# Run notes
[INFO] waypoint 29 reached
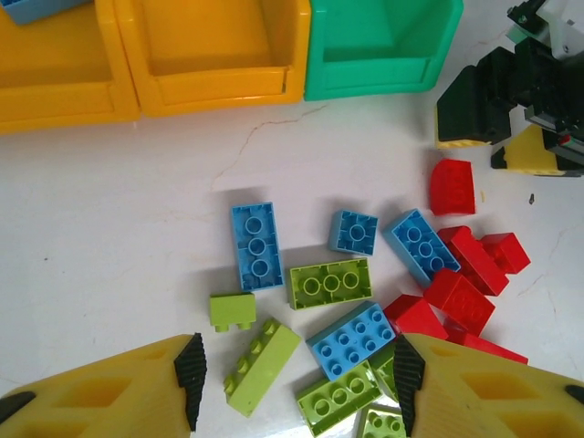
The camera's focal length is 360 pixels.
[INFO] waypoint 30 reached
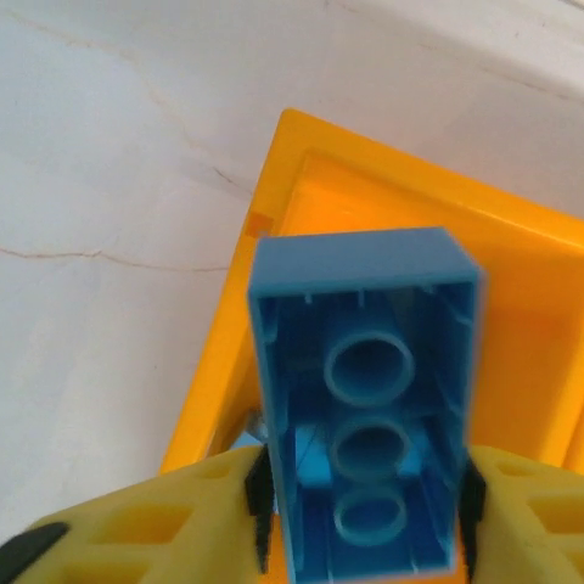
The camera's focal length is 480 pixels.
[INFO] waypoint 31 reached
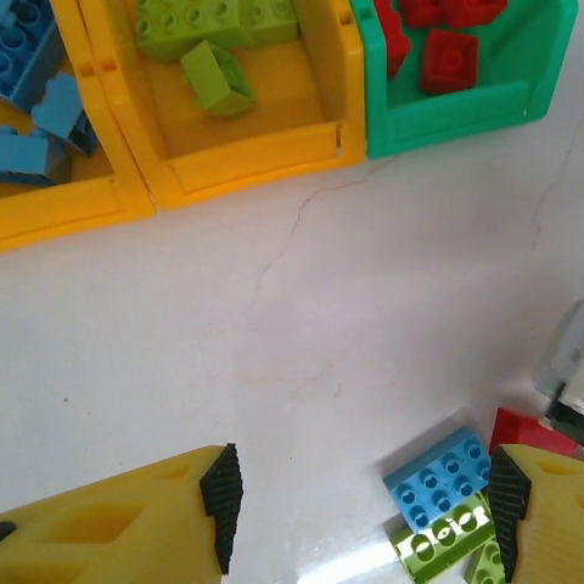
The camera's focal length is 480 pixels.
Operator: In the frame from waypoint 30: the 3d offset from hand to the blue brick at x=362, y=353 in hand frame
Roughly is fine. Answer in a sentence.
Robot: Getting the fingertips onto the blue brick at x=362, y=353 requires moving 0 mm left, 25 mm up and 3 mm forward.
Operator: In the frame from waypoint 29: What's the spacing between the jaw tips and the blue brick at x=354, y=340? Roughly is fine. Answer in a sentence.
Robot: The blue brick at x=354, y=340 lies roughly 199 mm from the fingertips.
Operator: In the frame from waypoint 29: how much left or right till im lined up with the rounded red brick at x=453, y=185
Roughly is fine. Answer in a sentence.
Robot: The side-to-side move that centers the gripper on the rounded red brick at x=453, y=185 is 135 mm right.
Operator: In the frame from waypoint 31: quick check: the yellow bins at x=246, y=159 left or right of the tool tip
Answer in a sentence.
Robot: To reach the yellow bins at x=246, y=159, the hand has to go left.
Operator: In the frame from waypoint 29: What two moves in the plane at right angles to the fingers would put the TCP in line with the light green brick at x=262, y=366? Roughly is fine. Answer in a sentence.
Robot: For the TCP to aim directly at the light green brick at x=262, y=366, the required in-plane correction is 23 mm left and 128 mm down.
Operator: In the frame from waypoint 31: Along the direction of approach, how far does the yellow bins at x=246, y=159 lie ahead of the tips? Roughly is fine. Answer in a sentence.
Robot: The forward distance from the fingertips along the gripper's axis to the yellow bins at x=246, y=159 is 192 mm.
